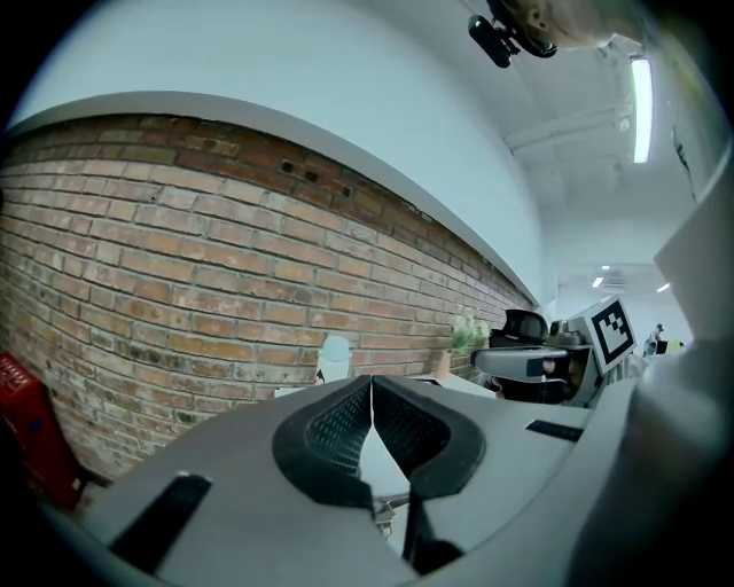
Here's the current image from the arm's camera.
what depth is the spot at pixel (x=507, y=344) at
0.849 meters
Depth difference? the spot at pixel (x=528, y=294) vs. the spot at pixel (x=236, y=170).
1.162 meters
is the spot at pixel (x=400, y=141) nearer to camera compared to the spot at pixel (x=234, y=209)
no
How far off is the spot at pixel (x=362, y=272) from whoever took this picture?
0.549 meters
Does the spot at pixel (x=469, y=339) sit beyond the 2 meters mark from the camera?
no
